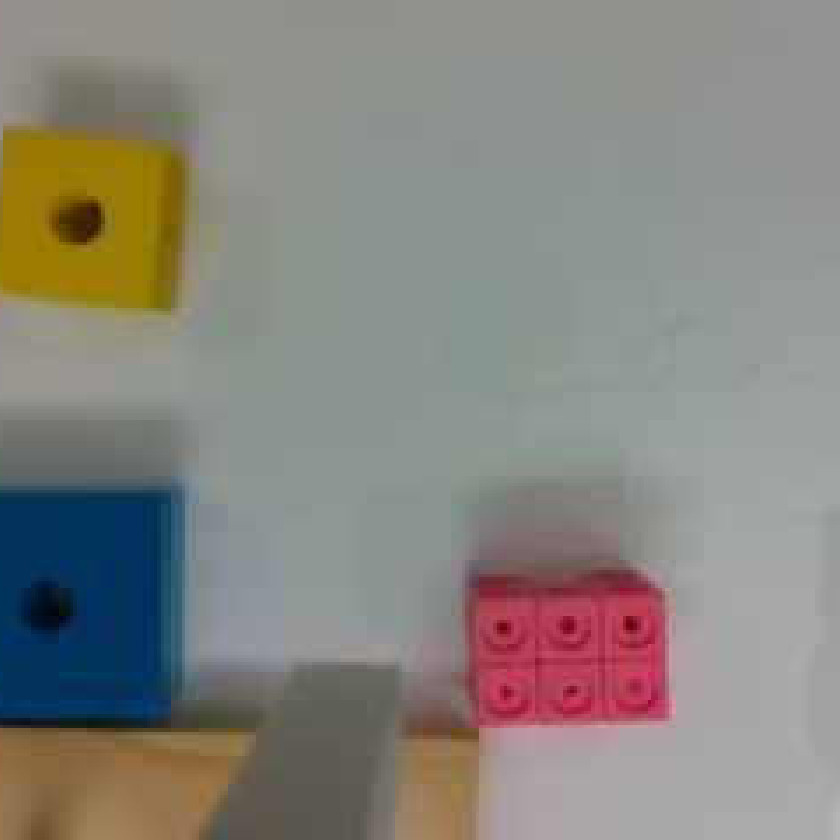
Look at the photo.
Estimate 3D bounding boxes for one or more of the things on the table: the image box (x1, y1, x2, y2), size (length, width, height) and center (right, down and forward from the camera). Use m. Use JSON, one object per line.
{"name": "pink block", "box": [469, 578, 539, 665], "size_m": [0.021, 0.020, 0.038], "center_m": [0.026, 0.063, 0.344]}
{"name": "pink block", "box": [584, 570, 665, 662], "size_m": [0.020, 0.019, 0.039], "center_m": [0.065, 0.061, 0.344]}

